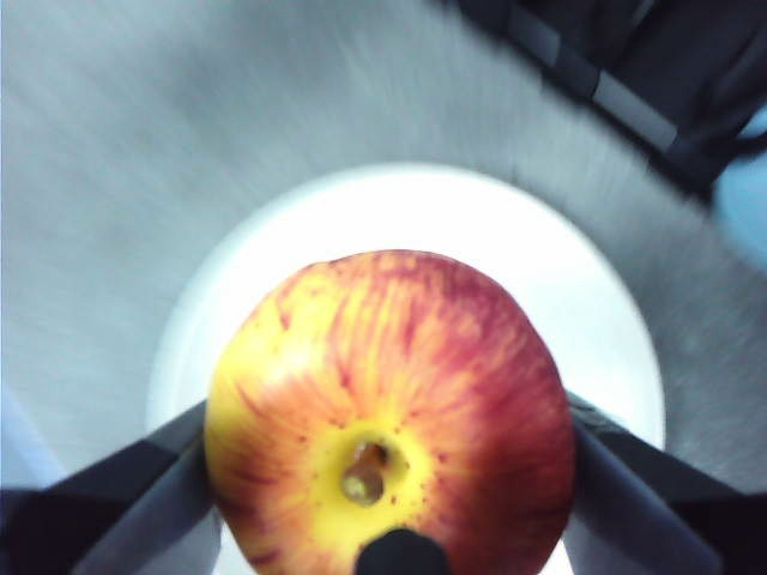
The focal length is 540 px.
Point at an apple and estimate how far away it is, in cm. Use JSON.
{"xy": [390, 413], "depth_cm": 9.2}
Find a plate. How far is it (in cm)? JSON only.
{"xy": [599, 312], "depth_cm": 23.0}
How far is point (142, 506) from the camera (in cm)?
8.8
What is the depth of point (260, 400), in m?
0.094
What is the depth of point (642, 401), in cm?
23.0
